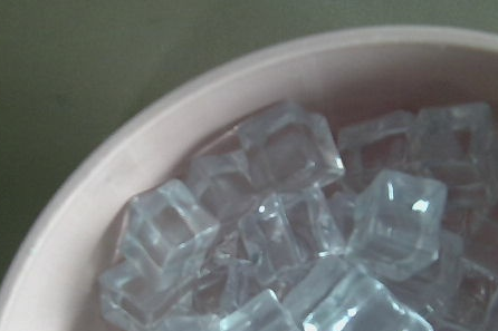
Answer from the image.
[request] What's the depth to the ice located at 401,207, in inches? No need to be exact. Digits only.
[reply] 6
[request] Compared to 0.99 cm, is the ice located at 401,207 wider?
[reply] yes
